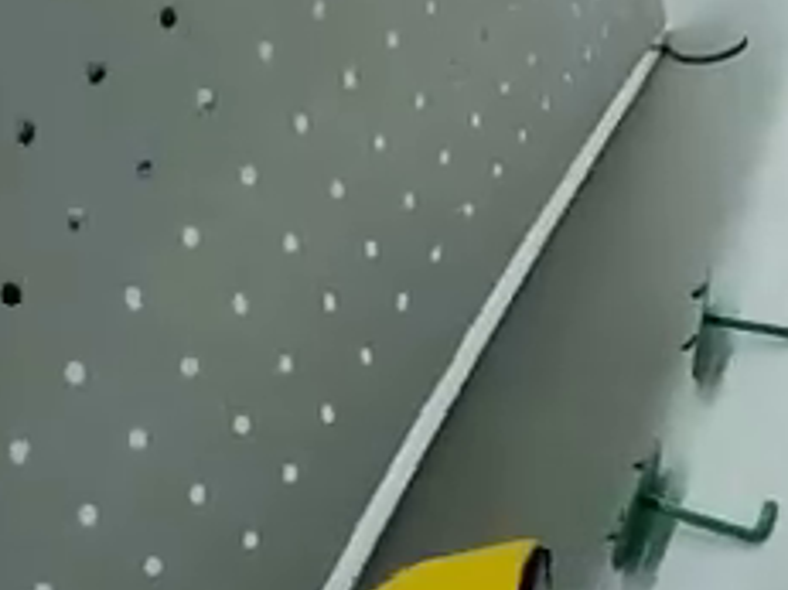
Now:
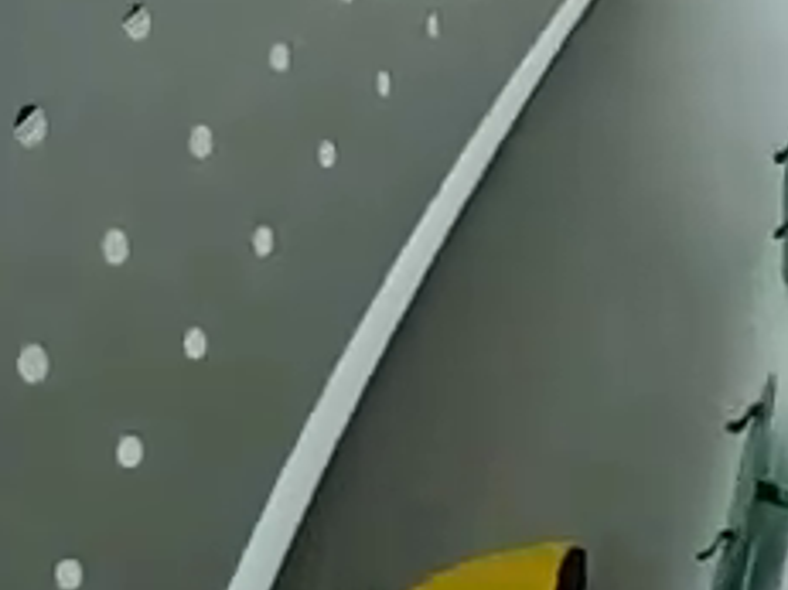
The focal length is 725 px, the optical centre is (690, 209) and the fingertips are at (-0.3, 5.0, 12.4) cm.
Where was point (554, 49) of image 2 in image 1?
[543, 237]
